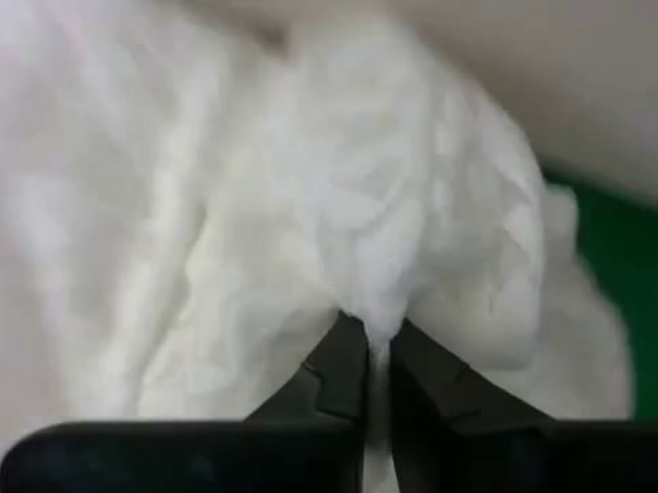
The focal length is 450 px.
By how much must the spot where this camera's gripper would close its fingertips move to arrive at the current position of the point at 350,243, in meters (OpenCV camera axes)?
(-0.005, -0.021, 0.006)

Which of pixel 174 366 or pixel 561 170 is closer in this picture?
pixel 174 366

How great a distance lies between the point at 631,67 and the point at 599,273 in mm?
133

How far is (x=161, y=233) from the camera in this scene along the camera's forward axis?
0.159m

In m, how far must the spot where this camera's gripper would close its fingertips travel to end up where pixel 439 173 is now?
0.044

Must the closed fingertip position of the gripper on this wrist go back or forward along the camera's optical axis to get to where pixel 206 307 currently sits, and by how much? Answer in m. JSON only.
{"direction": "forward", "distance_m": 0.040}

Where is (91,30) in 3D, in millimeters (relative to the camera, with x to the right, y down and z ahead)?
(-83, -75, 154)

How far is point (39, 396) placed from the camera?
149 mm

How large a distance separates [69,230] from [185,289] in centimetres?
4.4

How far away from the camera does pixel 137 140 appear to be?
0.160 meters

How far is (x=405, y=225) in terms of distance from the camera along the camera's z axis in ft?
0.370

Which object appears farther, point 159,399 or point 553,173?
point 553,173

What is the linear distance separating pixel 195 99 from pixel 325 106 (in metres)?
0.057

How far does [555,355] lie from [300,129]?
0.132 m

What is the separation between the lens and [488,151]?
12.8 cm

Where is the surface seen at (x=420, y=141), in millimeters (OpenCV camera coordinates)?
(24, -28, 119)

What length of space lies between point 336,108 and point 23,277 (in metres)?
0.117

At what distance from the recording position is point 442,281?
11.9 cm

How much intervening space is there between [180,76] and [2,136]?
6.2 cm

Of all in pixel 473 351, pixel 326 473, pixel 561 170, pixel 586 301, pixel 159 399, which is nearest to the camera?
pixel 326 473

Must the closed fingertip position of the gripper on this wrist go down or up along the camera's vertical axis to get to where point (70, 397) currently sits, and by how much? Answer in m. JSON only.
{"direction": "down", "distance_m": 0.032}

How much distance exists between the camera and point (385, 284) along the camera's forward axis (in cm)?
10.6

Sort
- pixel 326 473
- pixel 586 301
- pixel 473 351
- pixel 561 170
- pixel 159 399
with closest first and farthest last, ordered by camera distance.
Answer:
pixel 326 473
pixel 473 351
pixel 159 399
pixel 586 301
pixel 561 170

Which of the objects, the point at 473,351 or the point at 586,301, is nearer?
the point at 473,351

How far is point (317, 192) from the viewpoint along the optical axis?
12.4 cm

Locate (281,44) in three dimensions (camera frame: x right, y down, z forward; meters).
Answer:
(-0.019, -0.082, 0.181)

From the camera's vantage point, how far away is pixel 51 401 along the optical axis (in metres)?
0.150
